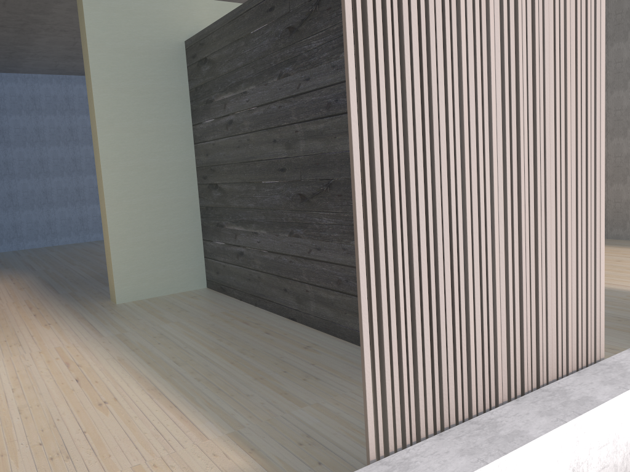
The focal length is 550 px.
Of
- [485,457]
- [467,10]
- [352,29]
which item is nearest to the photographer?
[352,29]

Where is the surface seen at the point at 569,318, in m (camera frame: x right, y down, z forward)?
(0.87, 0.28, 1.86)

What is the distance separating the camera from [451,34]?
147 cm

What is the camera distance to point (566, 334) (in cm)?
188

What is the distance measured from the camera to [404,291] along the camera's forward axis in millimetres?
1450

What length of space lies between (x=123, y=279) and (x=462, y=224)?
3.59 m

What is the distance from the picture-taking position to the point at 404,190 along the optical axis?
1.40 meters

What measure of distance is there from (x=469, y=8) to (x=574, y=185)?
2.35 feet

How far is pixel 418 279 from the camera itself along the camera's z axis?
1.45 meters

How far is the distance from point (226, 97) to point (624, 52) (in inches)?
172

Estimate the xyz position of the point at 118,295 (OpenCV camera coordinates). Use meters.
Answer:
(-1.62, 0.49, 4.49)

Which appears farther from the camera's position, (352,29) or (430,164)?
(430,164)

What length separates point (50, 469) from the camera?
1.95m

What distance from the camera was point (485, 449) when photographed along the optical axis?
1409 millimetres

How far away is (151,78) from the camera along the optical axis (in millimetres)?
4512

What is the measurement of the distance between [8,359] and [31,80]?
685 cm

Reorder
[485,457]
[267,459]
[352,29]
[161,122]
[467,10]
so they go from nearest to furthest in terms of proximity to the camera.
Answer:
[352,29], [485,457], [467,10], [267,459], [161,122]

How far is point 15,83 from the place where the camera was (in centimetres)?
854

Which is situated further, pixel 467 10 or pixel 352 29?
pixel 467 10

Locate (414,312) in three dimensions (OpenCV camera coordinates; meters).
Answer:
(0.27, 0.21, 1.47)

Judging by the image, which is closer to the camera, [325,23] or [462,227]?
[462,227]

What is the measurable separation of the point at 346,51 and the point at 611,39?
5.77m

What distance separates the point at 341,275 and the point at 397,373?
1695 millimetres
